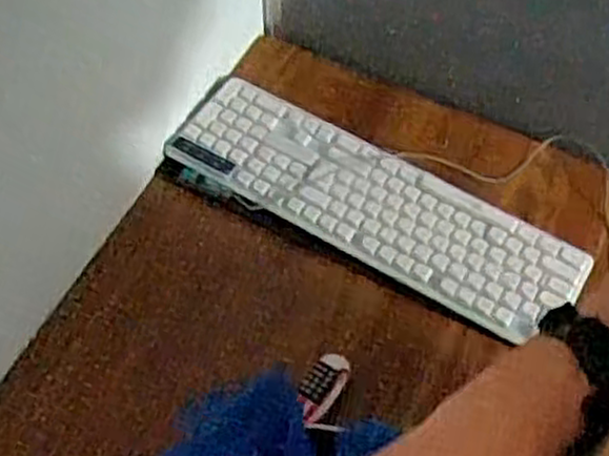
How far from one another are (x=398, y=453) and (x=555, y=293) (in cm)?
37.6

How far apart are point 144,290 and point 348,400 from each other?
24.1 centimetres

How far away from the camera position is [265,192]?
82.4cm

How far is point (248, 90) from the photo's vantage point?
90.5 centimetres

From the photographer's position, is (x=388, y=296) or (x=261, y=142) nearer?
(x=388, y=296)

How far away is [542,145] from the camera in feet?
2.773

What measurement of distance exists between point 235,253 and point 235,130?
13.7 cm

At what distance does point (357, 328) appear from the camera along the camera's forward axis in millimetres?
777

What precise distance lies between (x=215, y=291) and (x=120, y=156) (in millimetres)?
218

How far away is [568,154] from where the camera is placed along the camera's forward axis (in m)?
0.839

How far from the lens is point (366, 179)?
0.826 metres

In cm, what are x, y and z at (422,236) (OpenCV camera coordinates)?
(11.4, 0.9, 78.4)

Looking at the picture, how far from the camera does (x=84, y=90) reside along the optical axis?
888mm

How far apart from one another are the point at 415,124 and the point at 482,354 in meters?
0.287

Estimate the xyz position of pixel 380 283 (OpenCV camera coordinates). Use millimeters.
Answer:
(72, 53, 775)

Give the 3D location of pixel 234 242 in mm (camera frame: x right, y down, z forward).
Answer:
(-71, 14, 827)

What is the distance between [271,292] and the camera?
80.7cm

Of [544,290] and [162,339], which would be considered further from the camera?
[162,339]

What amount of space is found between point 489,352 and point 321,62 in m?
0.390

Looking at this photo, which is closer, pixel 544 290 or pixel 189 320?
pixel 544 290

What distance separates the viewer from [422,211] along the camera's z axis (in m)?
0.800
